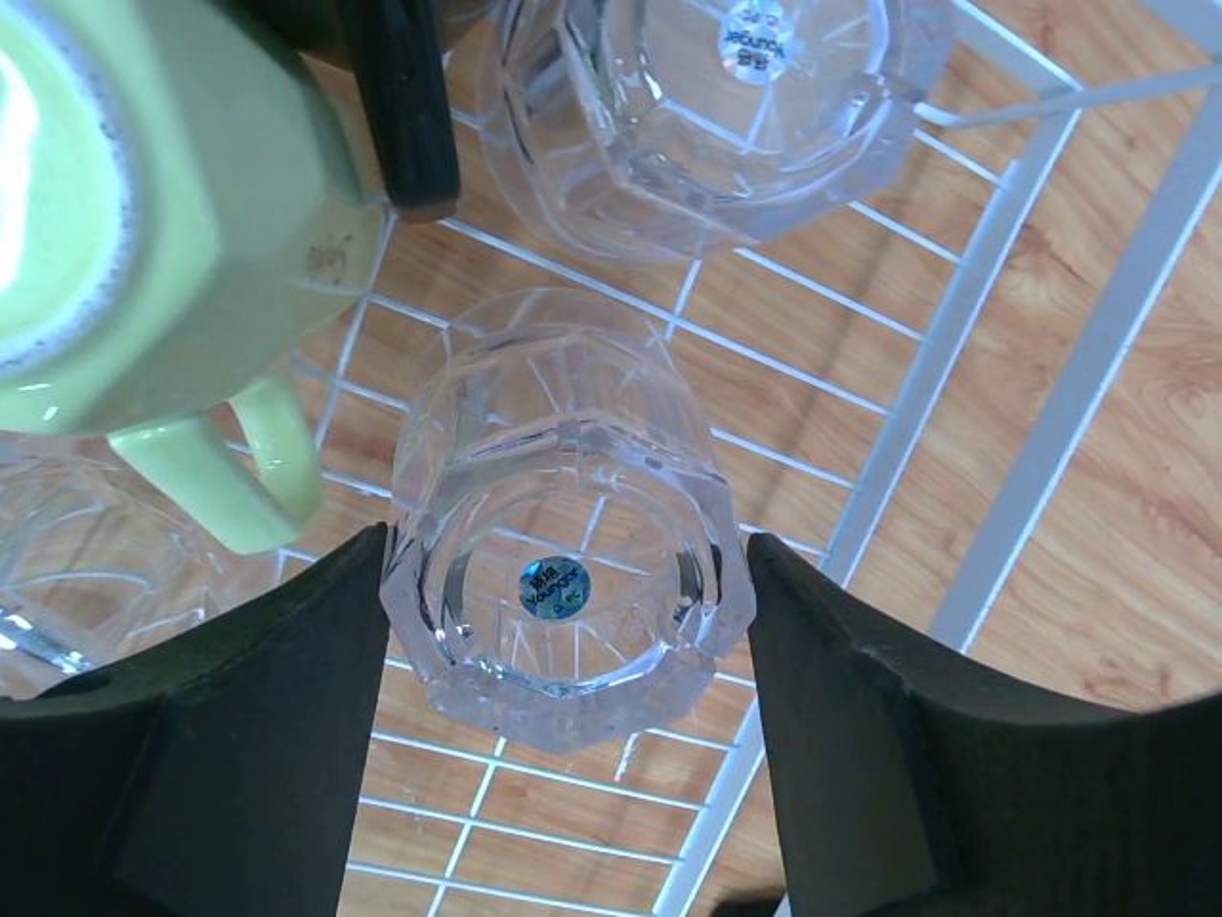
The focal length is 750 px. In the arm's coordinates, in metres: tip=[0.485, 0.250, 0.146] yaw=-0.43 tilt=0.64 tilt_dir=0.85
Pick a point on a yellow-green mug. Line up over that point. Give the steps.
Yellow-green mug: pixel (188, 218)
Going straight down, the gripper lands at: (573, 551)
Error right in the picture ≈ -0.053 m
Error up in the picture ≈ 0.061 m
Picture right, in the arm's axes = (cos(yaw), sin(yaw)) = (cos(-0.43), sin(-0.43)) = (0.909, -0.417)
Picture up, in the arm's axes = (-sin(yaw), cos(yaw)) = (0.417, 0.909)
Move = error right × picture right + error up × picture up = -0.053 × (0.909, -0.417) + 0.061 × (0.417, 0.909) = (-0.023, 0.078) m
Goal = tip + move = (0.485, 0.250) + (-0.023, 0.078) = (0.462, 0.328) m
Length of the move = √((-0.023)² + 0.078²) = 0.081 m
Already lined up (within 0.02 m)? 0.081 ≥ 0.02, so no
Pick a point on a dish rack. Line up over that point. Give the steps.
Dish rack: pixel (592, 788)
Going straight down, the gripper lands at: (573, 551)
Error right in the picture ≈ 0.030 m
Error up in the picture ≈ -0.161 m
Picture right, in the arm's axes = (cos(yaw), sin(yaw)) = (cos(-0.43), sin(-0.43)) = (0.909, -0.417)
Picture up, in the arm's axes = (-sin(yaw), cos(yaw)) = (0.417, 0.909)
Move = error right × picture right + error up × picture up = 0.030 × (0.909, -0.417) + (-0.161) × (0.417, 0.909) = (-0.040, -0.159) m
Goal = tip + move = (0.485, 0.250) + (-0.040, -0.159) = (0.445, 0.091) m
Length of the move = √((-0.040)² + (-0.159)²) = 0.164 m
Already lined up (within 0.02 m)? 0.164 ≥ 0.02, so no
